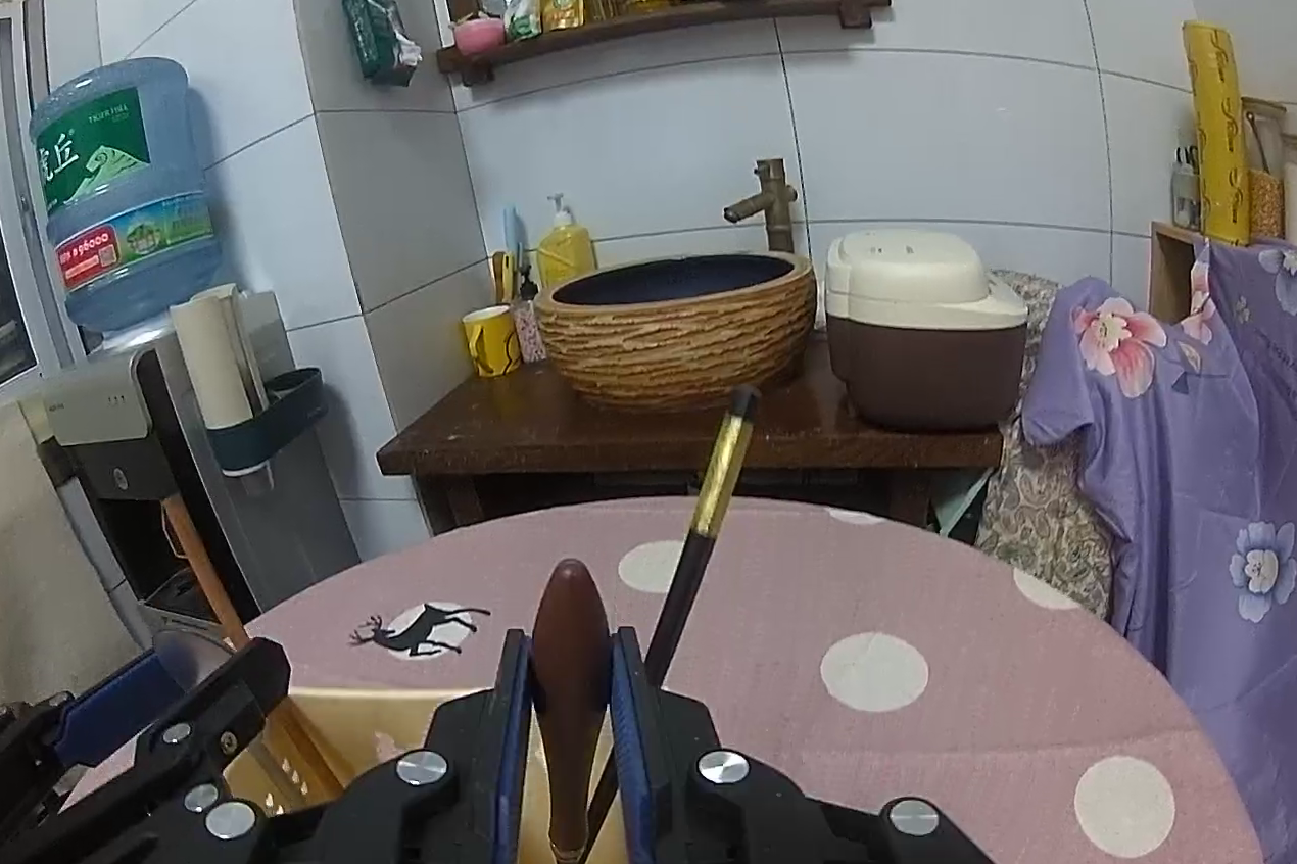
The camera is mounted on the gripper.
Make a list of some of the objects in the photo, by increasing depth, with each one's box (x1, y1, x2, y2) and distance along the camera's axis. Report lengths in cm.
1. brown wooden stick: [161, 494, 342, 799]; 20.0 cm
2. brown and white rice cooker: [825, 229, 1027, 431]; 52.3 cm
3. blue water jug: [31, 58, 225, 335]; 63.3 cm
4. yellow pump bottle: [536, 193, 597, 290]; 102.4 cm
5. yellow mug: [462, 305, 523, 378]; 102.9 cm

